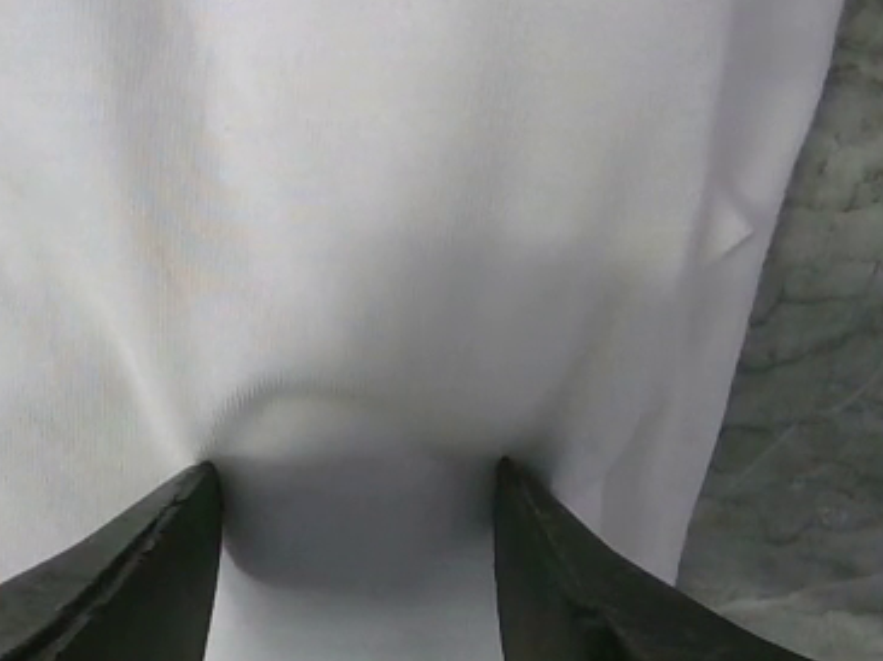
Prompt: Give the distance from the end effector fingertips to the white cloth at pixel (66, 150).
A. 12.7 centimetres
B. 1.8 centimetres
C. 3.4 centimetres
D. 6.6 centimetres
Response: D.

